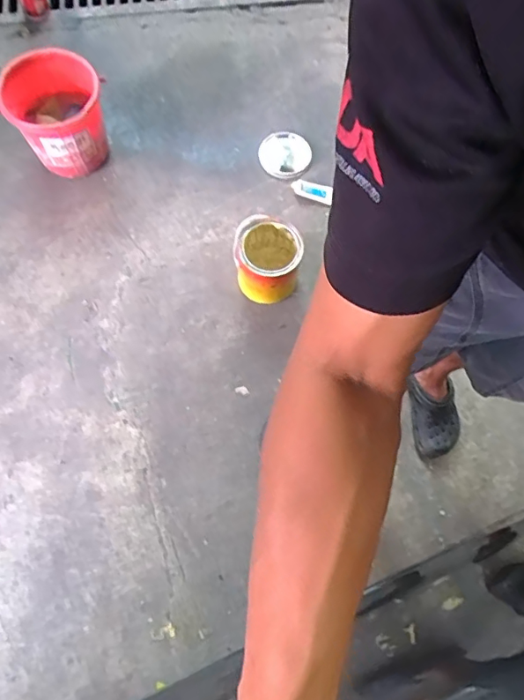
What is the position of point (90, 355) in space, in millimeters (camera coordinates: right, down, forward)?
(-425, 14, 1276)

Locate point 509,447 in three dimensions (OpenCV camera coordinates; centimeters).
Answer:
(60.5, 23.8, 126.2)

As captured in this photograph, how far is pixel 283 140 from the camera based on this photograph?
1.548 metres

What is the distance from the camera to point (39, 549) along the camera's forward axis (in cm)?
114.5

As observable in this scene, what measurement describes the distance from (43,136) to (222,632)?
1.234m

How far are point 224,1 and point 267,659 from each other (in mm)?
2236

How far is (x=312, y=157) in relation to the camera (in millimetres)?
1541

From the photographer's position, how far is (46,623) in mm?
1094

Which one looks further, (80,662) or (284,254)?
(284,254)

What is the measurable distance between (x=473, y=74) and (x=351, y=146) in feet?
0.220

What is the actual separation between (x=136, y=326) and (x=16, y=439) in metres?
0.389

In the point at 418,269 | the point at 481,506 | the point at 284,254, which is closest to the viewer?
the point at 418,269

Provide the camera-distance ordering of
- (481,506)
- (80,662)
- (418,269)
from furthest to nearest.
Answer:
(481,506) > (80,662) > (418,269)

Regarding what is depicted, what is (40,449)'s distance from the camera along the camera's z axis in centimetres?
120.6

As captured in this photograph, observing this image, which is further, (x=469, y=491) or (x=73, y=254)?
(x=73, y=254)

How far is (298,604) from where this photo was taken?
0.893ft

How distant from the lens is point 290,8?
6.181ft

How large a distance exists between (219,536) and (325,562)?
0.954 m

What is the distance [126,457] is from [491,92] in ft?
3.803

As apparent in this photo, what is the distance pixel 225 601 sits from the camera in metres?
1.111

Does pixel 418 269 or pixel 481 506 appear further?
pixel 481 506

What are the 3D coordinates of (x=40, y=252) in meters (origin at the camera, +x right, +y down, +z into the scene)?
(-0.612, -0.268, 1.424)

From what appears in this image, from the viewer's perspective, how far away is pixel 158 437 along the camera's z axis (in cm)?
122.7
